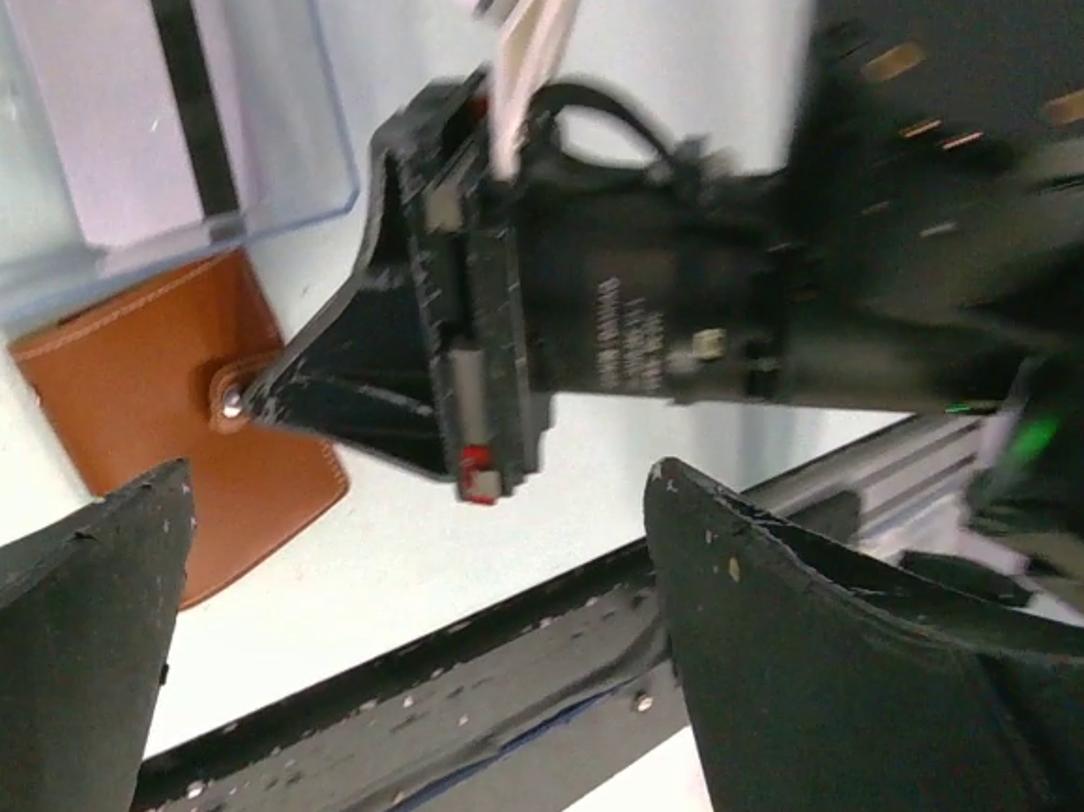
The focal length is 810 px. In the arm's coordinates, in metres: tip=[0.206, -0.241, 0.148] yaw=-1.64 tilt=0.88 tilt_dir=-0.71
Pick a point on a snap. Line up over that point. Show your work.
Snap: pixel (231, 401)
Going straight down, the gripper lands at: (179, 373)
Error right in the image ≈ 0.015 m
Error up in the image ≈ -0.011 m
Image right, in the arm's axes = (cos(yaw), sin(yaw)) = (cos(-1.64), sin(-1.64)) = (-0.069, -0.998)
Image up, in the arm's axes = (-sin(yaw), cos(yaw)) = (0.998, -0.069)
Move = error right × image right + error up × image up = 0.015 × (-0.069, -0.998) + (-0.011) × (0.998, -0.069) = (-0.012, -0.014) m
Target = tip + move = (0.206, -0.241) + (-0.012, -0.014) = (0.194, -0.255) m
Distance to move = √((-0.012)² + (-0.014)²) = 0.018 m
Lined up before the move (within 0.02 m)? 0.018 < 0.02, so yes
